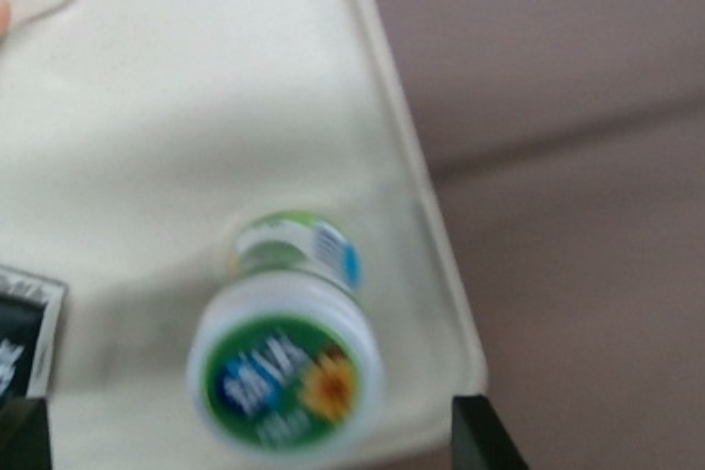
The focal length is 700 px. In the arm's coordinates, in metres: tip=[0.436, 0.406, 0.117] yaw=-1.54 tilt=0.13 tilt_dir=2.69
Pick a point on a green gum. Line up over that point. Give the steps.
Green gum: pixel (284, 362)
Going straight down, the gripper lands at: (273, 327)
Offset right in the image ≈ 0.003 m
Offset up in the image ≈ -0.011 m
Image right, in the arm's axes = (cos(yaw), sin(yaw)) = (cos(-1.54), sin(-1.54)) = (0.031, -1.000)
Image up, in the arm's axes = (-sin(yaw), cos(yaw)) = (1.000, 0.031)
Move = offset right × image right + offset up × image up = 0.003 × (0.031, -1.000) + (-0.011) × (1.000, 0.031) = (-0.011, -0.003) m
Goal = tip + move = (0.436, 0.406) + (-0.011, -0.003) = (0.425, 0.403) m
Length of the move = √((-0.011)² + (-0.003)²) = 0.011 m
Lined up to begin with (within 0.02 m)? 0.011 < 0.02, so yes
